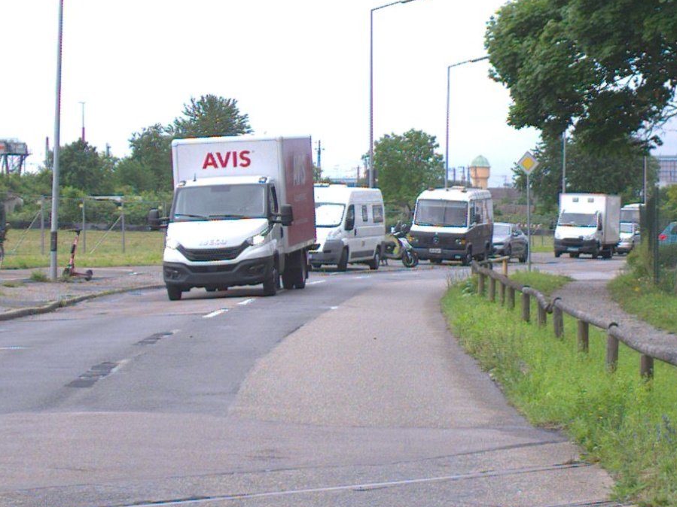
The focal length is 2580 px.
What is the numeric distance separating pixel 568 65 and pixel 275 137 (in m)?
5.71

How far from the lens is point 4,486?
14.2m

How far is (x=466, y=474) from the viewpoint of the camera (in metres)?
15.3

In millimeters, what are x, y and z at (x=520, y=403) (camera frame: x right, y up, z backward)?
(1455, -1192, -20602)

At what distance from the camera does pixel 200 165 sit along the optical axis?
48904 millimetres

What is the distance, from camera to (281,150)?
48.9 m

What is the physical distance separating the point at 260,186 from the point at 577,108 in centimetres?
647

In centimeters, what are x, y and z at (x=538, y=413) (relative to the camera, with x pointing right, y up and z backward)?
(152, -121, -1963)

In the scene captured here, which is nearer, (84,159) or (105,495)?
(105,495)

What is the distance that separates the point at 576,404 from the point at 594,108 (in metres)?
32.4

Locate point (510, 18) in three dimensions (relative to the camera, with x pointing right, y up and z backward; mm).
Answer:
(3397, 4600, -50722)

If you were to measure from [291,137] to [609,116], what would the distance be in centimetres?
648

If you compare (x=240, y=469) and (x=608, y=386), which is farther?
(x=608, y=386)

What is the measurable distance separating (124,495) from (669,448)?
3610mm

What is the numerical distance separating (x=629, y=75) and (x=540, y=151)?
11.9 meters

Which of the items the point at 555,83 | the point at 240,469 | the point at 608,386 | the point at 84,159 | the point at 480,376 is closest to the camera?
the point at 240,469

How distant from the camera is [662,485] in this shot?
13921mm

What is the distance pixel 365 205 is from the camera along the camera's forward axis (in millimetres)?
74680

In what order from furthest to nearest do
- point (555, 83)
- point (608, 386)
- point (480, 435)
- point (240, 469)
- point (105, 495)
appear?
point (555, 83)
point (608, 386)
point (480, 435)
point (240, 469)
point (105, 495)

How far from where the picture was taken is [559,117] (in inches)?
2055

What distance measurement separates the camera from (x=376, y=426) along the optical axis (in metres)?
18.1

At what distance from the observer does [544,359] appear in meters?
22.4
